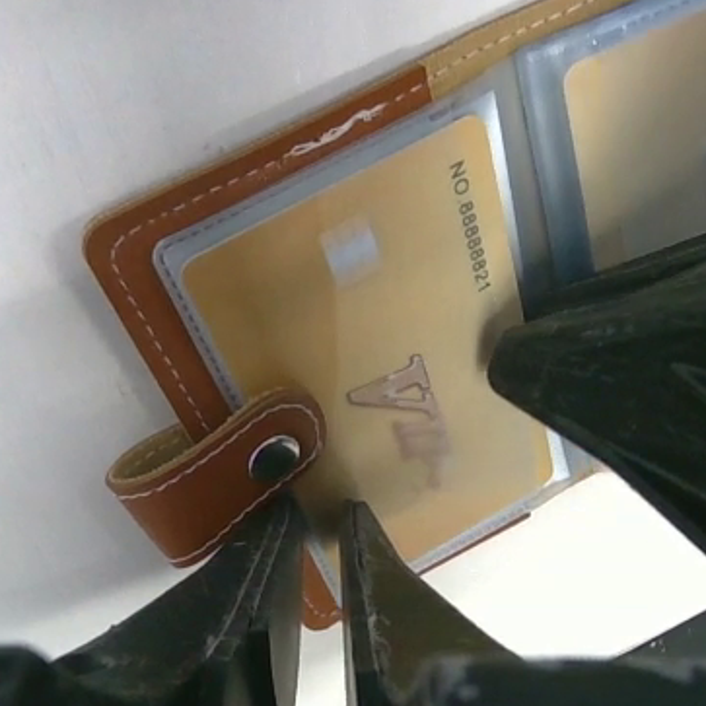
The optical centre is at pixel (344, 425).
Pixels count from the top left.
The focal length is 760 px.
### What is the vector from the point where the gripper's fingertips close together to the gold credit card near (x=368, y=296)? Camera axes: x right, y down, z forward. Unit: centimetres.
(0.9, -3.8, -2.2)

